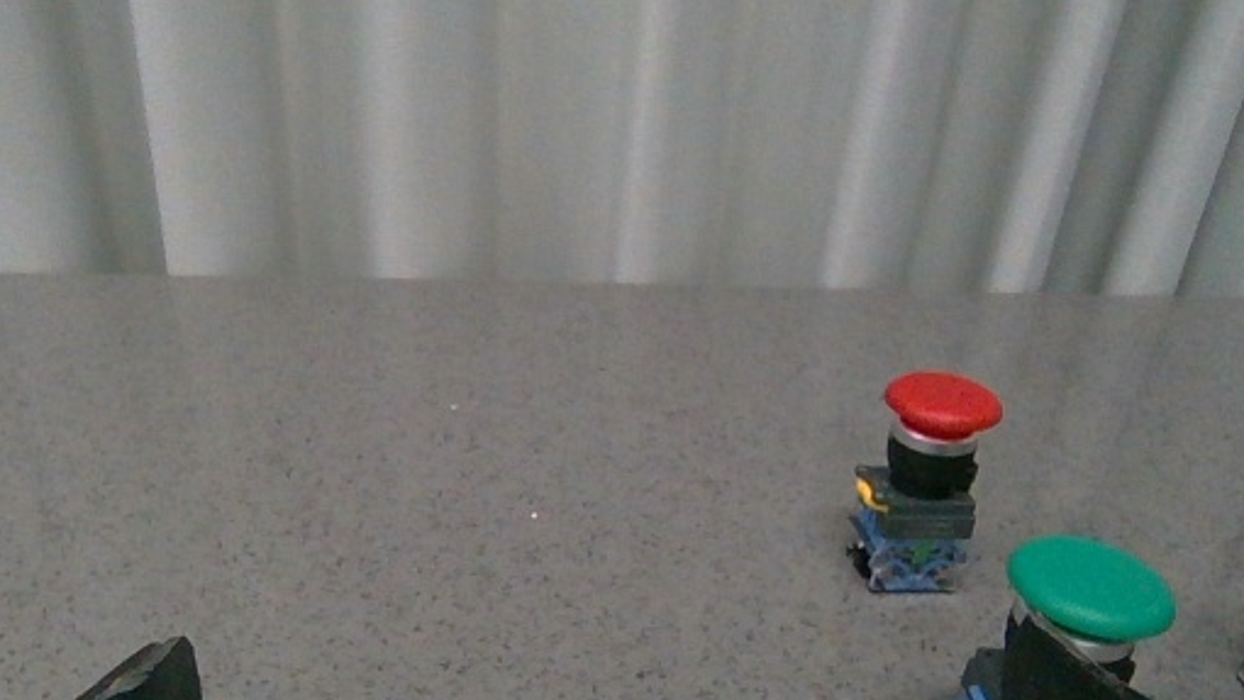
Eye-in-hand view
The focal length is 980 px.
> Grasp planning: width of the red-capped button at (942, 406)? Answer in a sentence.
To grasp the red-capped button at (942, 406), the gripper must open about 3.7 cm.
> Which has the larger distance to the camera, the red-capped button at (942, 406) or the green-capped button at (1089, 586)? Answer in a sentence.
Between the red-capped button at (942, 406) and the green-capped button at (1089, 586), the more distant from the lens is the red-capped button.
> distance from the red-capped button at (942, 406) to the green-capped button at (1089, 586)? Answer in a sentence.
A straight line from the red-capped button at (942, 406) to the green-capped button at (1089, 586) would be 9.8 cm long.
